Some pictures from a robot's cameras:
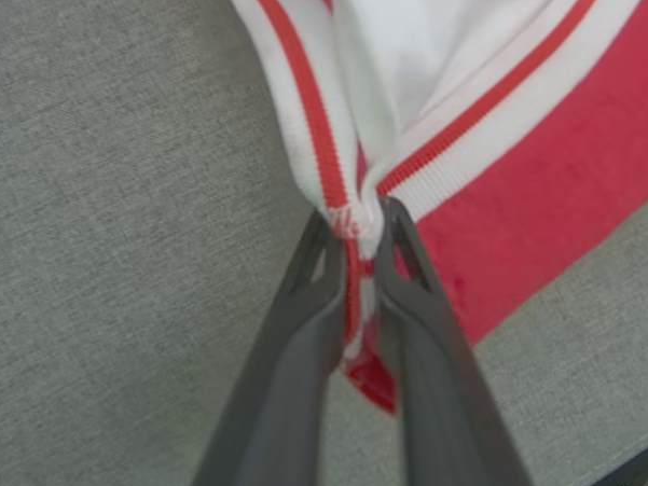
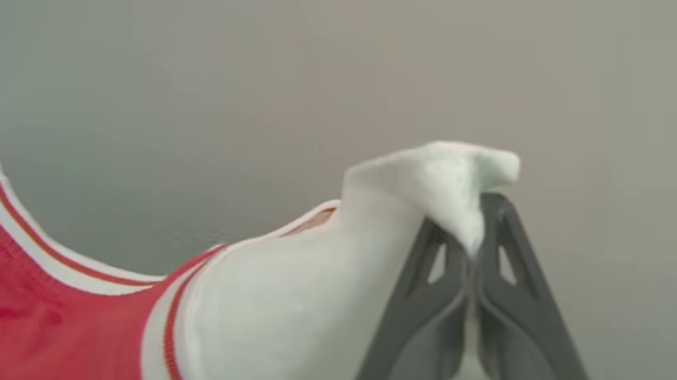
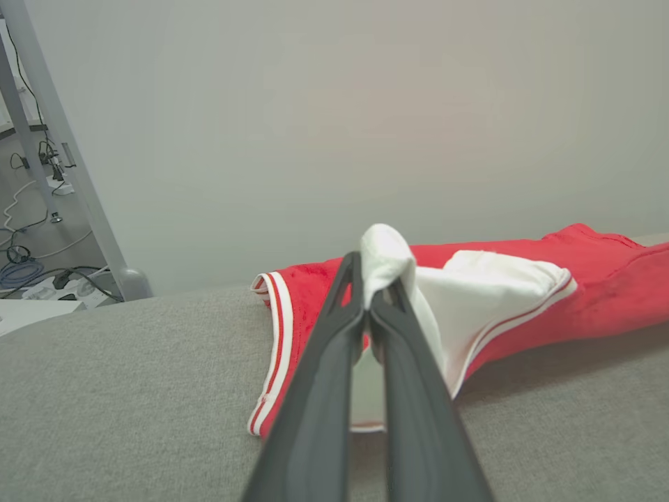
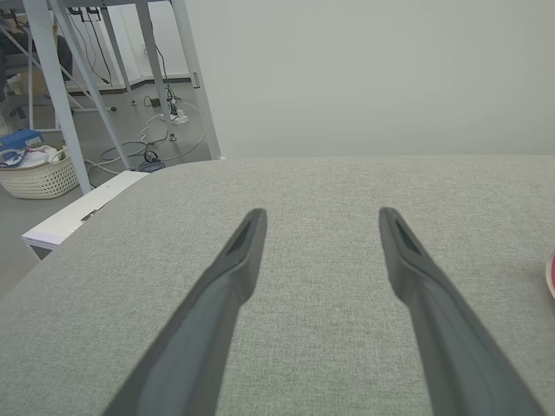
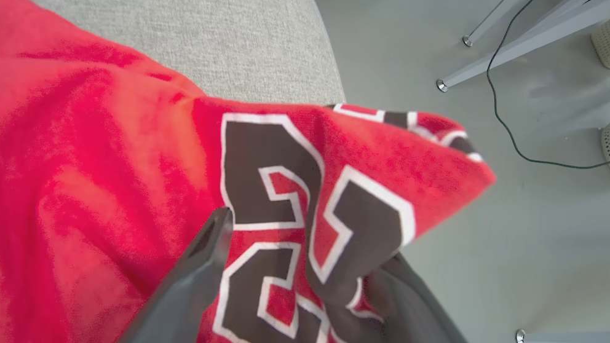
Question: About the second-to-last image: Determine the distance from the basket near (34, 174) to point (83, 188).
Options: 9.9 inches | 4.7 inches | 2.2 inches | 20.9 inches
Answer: 9.9 inches

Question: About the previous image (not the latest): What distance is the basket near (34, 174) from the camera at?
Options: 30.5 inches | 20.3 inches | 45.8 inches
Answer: 45.8 inches

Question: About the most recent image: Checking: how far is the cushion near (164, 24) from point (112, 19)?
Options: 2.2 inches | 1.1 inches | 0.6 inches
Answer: 1.1 inches

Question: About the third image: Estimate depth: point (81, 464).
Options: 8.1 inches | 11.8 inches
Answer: 8.1 inches

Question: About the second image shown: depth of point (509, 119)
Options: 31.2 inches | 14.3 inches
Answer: 14.3 inches

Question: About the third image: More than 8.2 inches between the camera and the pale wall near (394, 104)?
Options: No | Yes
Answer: Yes

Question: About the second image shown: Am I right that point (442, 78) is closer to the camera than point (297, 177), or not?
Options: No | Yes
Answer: Yes

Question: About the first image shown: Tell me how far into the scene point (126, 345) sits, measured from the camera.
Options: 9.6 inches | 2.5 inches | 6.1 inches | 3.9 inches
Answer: 6.1 inches

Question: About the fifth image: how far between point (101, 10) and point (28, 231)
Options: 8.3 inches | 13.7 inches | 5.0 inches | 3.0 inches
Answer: 5.0 inches

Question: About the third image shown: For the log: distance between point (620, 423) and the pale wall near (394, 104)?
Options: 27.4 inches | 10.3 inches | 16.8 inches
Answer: 16.8 inches

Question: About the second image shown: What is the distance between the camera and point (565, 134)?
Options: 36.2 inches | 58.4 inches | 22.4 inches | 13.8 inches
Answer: 13.8 inches

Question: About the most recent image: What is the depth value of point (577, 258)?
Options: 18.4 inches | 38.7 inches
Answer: 38.7 inches

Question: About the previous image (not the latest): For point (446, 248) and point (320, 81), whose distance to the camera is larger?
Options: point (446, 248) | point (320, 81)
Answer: point (320, 81)

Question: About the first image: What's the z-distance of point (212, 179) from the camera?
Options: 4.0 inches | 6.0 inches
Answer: 6.0 inches

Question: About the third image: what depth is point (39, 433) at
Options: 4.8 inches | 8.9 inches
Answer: 8.9 inches

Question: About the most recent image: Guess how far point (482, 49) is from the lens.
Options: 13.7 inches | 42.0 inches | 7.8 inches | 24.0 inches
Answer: 42.0 inches

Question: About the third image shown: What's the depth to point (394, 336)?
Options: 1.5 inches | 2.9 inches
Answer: 2.9 inches

